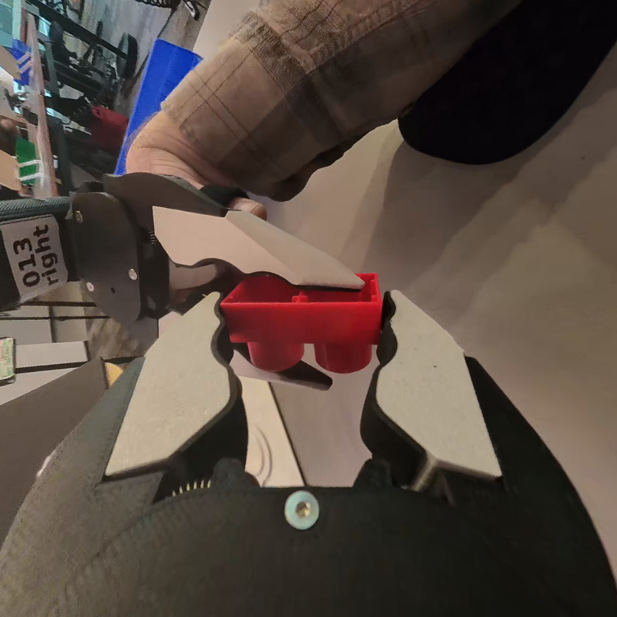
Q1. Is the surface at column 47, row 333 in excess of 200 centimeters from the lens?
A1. yes

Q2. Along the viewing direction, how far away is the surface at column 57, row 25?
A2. Approximately 307.6 centimeters.

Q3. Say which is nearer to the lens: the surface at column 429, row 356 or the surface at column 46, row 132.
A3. The nearer one is the surface at column 429, row 356.

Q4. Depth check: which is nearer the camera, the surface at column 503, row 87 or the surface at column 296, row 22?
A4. Pretty sure it's the surface at column 296, row 22.

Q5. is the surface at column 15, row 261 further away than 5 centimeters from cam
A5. yes

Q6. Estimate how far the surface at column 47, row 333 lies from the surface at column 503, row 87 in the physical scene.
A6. Roughly 627.1 centimeters.

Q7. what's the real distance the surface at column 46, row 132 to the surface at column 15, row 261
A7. Straight line: 278.8 centimeters.

